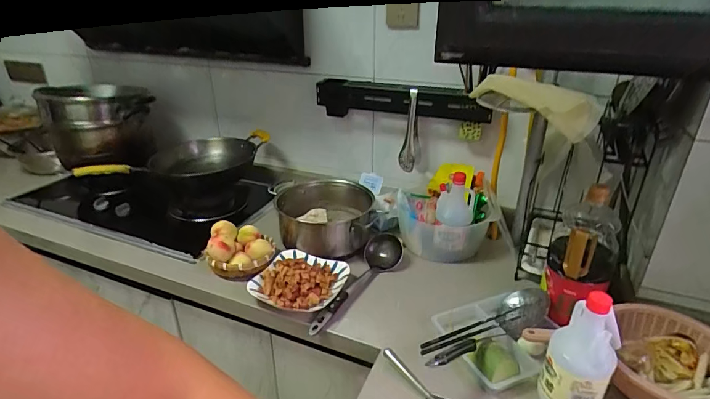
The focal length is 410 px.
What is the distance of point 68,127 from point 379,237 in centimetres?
95.2

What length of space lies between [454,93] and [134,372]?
1.044m

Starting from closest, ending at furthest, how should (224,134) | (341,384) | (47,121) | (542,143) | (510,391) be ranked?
(510,391)
(341,384)
(542,143)
(47,121)
(224,134)

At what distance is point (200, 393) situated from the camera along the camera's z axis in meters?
0.291

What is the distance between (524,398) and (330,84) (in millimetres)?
887

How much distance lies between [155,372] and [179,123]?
1362mm

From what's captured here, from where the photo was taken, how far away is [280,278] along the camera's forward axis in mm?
891

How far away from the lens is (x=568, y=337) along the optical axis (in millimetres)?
618

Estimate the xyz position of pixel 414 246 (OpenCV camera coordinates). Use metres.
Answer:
(0.155, 0.123, 1.080)

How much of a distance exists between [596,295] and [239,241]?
746 millimetres

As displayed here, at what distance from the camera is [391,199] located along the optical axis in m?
1.084

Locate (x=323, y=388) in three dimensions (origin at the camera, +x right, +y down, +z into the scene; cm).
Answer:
(-6.9, 41.2, 90.5)

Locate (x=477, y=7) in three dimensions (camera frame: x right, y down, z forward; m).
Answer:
(0.150, -0.236, 0.508)

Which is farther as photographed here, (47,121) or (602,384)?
(47,121)

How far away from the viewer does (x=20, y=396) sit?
0.729 feet

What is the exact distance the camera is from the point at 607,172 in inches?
33.44

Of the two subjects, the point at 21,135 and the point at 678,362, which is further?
the point at 21,135

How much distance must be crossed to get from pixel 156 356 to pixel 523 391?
61.4 cm

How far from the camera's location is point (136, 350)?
272 millimetres

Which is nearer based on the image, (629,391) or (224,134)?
(629,391)

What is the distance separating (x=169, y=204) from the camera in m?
1.255

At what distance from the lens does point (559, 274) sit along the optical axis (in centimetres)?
78.2

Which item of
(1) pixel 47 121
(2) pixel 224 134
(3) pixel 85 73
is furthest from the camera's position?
(3) pixel 85 73
